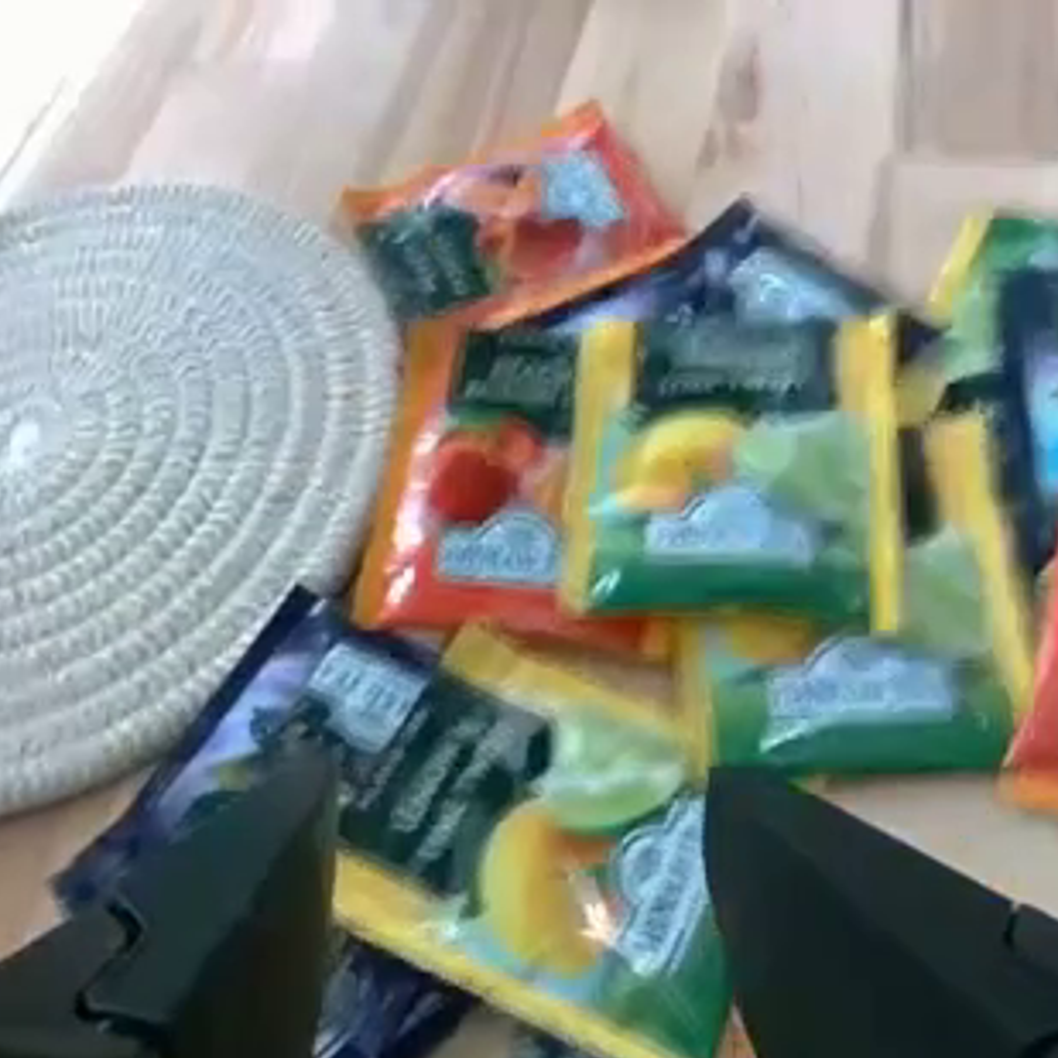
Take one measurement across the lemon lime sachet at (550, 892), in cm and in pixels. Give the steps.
Real span ≈ 6.2 cm
Opposite edges: (497, 1005), (640, 705)
Span in pixels = √((640 − 497)² + (1005 − 705)²) = 332 px
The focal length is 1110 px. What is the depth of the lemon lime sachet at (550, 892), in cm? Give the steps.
Depth = focal length × real span ÷ span in pixels = 1110 × 6.2 ÷ 332 = 20.7 cm
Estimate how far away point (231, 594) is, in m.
0.250
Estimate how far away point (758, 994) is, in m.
0.093
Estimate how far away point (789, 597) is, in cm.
21.2
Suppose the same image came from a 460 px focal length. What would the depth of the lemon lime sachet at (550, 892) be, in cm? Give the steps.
Depth = focal length × real span ÷ span in pixels = 460 × 6.2 ÷ 332 = 8.6 cm
